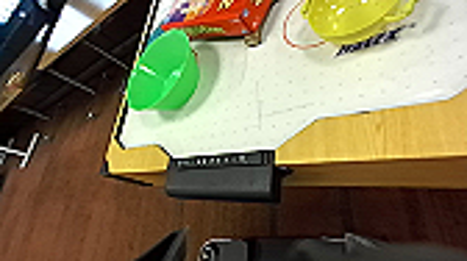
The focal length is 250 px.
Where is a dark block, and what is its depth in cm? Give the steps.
Pixel: (218, 173)
Edges: (223, 154), (223, 198)
Size in pixels = 198 - 154 = 44 px
True size ~ 7.2 cm
Depth = focal length * true size / size in pixels = 250 * 7.2 / 44 = 40.9 cm
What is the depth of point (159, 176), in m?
0.573
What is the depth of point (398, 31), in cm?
33.9
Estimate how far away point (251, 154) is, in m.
0.385
